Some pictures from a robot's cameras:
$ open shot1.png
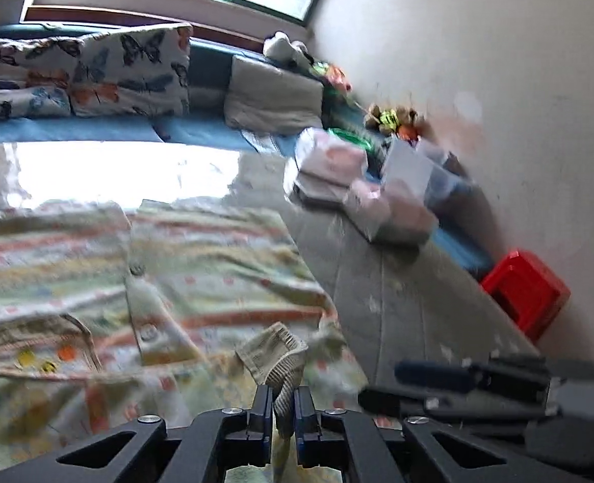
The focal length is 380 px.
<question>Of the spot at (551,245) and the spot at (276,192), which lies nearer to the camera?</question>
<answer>The spot at (276,192).</answer>
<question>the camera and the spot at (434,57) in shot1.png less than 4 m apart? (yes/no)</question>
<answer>Yes.</answer>
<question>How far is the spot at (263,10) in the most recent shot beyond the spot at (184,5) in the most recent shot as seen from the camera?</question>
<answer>0.40 m.</answer>
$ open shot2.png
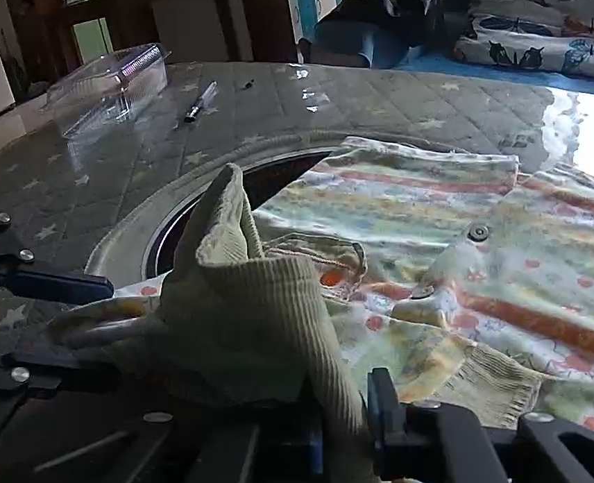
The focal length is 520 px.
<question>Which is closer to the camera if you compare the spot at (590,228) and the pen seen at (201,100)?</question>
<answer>The spot at (590,228).</answer>
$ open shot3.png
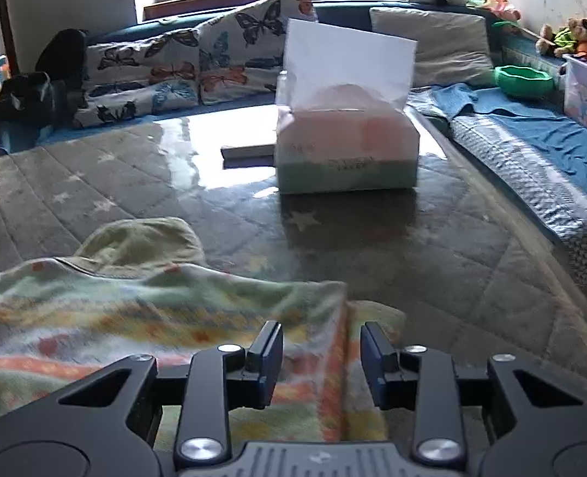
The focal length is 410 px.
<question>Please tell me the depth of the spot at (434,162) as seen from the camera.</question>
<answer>0.38 m.</answer>
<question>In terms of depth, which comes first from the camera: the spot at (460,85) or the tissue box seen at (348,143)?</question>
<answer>The tissue box seen at (348,143).</answer>
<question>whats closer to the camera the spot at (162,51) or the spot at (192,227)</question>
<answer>The spot at (192,227).</answer>
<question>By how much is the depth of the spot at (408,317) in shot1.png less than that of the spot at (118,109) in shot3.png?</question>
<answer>1.17 m.</answer>
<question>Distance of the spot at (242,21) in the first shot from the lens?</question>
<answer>2.45 m.</answer>
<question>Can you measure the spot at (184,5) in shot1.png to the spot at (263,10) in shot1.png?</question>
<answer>0.66 m.</answer>
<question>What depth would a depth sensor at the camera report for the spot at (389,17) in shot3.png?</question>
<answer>1.68 m.</answer>
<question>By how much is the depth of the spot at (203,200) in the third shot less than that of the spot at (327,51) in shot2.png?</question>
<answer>1.18 m.</answer>
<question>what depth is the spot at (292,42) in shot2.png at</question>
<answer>2.93 m.</answer>
